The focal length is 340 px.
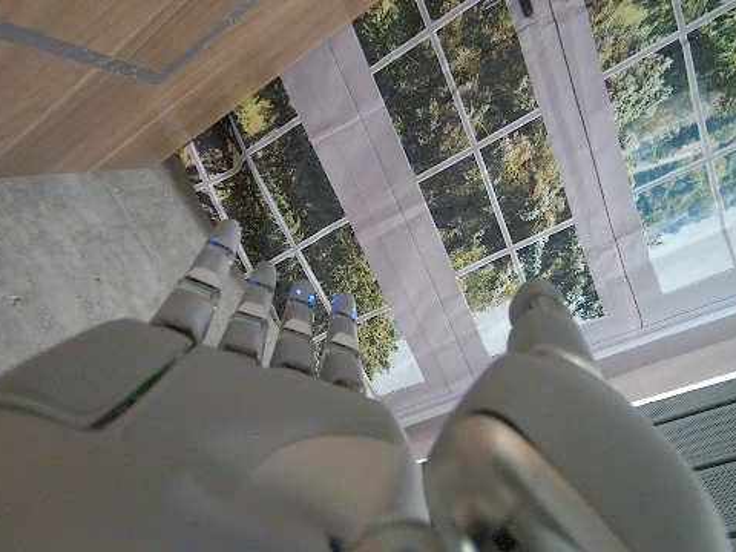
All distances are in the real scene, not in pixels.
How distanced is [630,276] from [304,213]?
2.143 ft

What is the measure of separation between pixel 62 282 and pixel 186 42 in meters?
0.325

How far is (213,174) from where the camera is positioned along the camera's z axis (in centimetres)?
69.7

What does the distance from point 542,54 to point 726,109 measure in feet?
1.021

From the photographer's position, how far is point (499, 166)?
66.4cm

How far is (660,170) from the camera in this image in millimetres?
655

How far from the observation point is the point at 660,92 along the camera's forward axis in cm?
62.1

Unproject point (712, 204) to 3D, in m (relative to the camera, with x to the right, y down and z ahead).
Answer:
(0.606, -0.115, 0.665)

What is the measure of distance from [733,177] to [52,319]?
107.2 cm

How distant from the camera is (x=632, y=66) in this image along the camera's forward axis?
24.04 inches

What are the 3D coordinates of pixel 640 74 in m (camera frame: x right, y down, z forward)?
(0.444, -0.306, 0.614)

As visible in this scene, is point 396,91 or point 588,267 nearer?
point 396,91

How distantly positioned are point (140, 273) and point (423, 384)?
63.0 centimetres

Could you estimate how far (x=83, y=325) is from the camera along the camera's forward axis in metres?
0.422

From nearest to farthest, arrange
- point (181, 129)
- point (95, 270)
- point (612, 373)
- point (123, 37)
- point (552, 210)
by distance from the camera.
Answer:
point (123, 37), point (95, 270), point (181, 129), point (552, 210), point (612, 373)

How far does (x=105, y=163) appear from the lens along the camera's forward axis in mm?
532

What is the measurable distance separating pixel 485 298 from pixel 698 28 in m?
0.507

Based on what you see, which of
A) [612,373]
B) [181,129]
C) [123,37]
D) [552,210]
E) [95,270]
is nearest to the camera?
[123,37]

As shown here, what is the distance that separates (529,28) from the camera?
59.9cm

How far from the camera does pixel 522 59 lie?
0.612m

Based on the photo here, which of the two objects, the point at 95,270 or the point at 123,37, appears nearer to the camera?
the point at 123,37

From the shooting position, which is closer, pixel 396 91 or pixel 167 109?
pixel 167 109

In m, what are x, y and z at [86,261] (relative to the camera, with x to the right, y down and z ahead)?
(-0.409, -0.019, 0.462)
